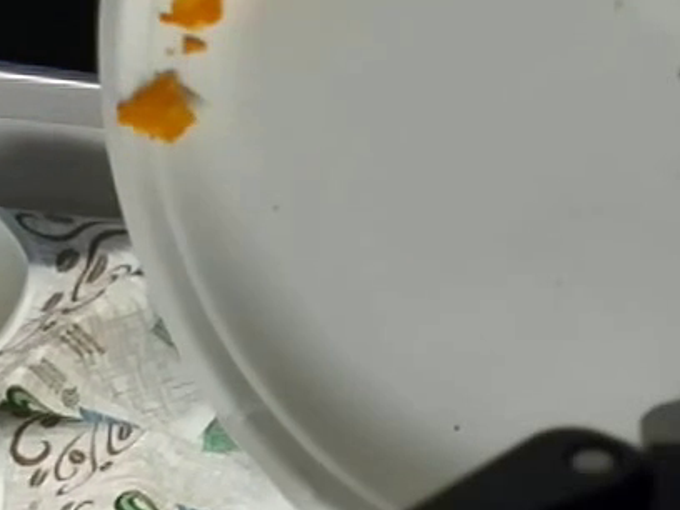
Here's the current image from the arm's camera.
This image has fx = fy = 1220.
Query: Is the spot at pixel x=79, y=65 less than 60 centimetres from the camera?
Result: yes
